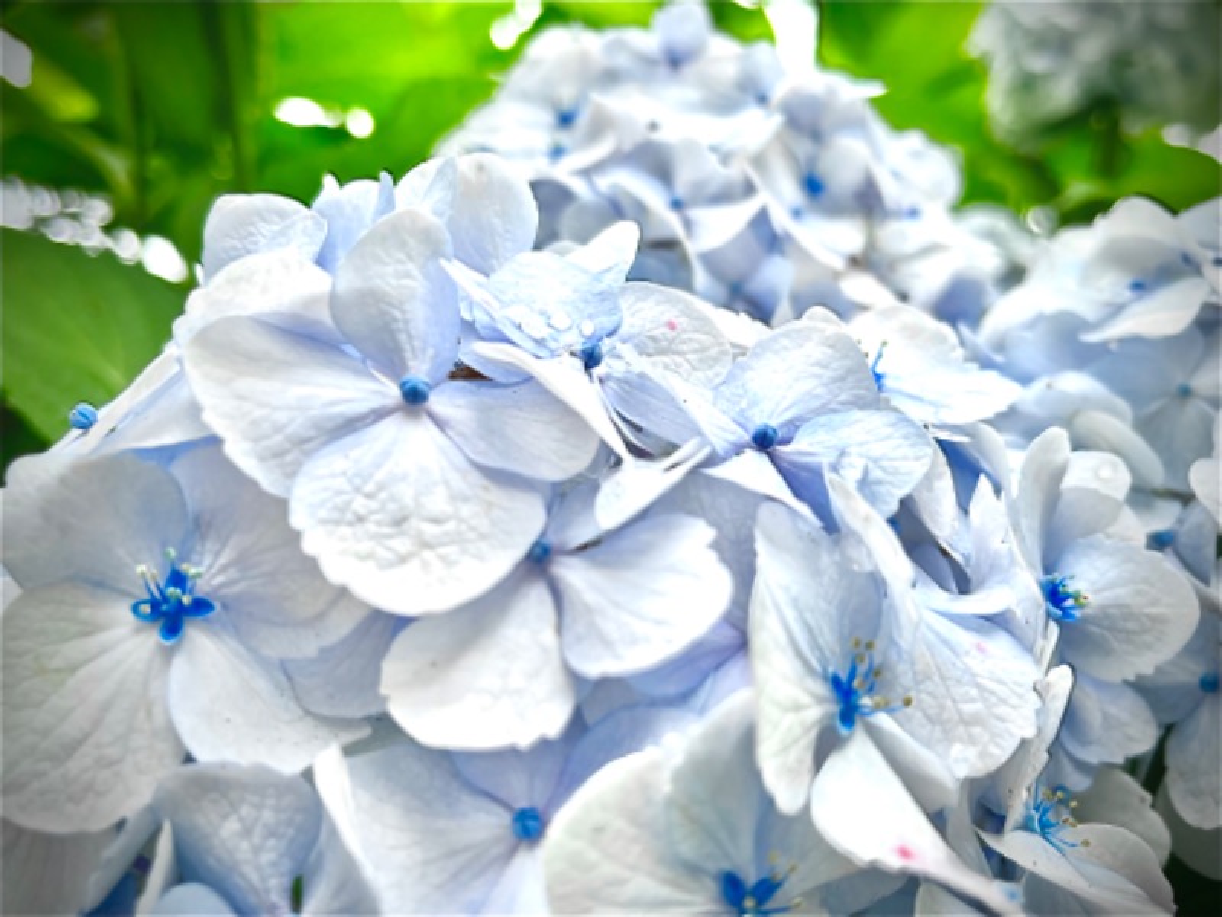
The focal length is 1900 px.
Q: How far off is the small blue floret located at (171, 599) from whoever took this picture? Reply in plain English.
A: The depth at the small blue floret located at (171, 599) is 6.5 inches.
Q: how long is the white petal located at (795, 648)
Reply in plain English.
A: The physical length of the white petal located at (795, 648) comes to roughly 1.0 inches.
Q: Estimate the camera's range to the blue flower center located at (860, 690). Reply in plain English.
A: The depth of the blue flower center located at (860, 690) is 6.5 inches.
